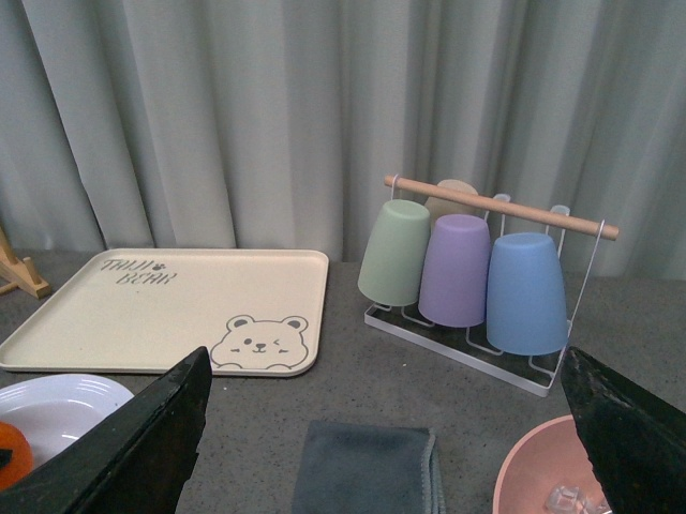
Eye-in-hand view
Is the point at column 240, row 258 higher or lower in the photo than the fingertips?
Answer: The point at column 240, row 258 is higher in the photo.
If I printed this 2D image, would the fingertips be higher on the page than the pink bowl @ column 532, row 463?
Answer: Yes.
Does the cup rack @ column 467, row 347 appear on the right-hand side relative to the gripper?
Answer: Yes.
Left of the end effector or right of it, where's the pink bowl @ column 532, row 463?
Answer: Pretty sure it's right.
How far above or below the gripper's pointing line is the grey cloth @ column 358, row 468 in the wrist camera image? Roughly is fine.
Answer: Looks like 0.27 metres down.
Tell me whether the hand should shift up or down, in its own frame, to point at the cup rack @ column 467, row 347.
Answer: Move the gripper down.
